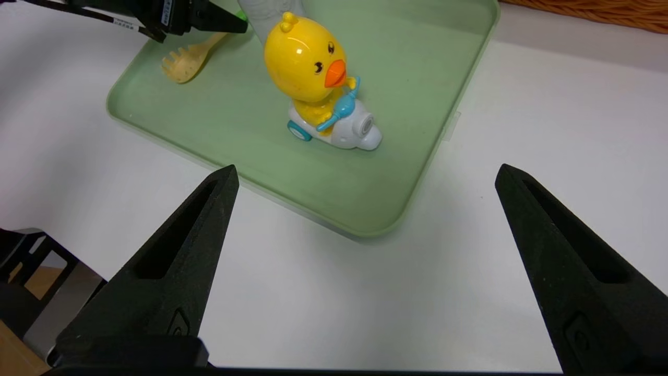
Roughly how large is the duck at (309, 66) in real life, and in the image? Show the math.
True size ≈ 6.8 cm
Endpoints: (276, 24), (336, 100)
Size in the image = √((336 − 276)² + (100 − 24)²) = 97 px
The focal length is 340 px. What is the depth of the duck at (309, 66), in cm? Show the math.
Depth = focal length × true size / size in the image = 340 × 6.8 / 97 = 23.8 cm
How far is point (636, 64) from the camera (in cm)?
27.7
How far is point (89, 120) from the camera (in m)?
0.41
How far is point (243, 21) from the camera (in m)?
0.36
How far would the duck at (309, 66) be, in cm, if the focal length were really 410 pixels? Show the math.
Depth = focal length × true size / size in the image = 410 × 6.8 / 97 = 28.7 cm
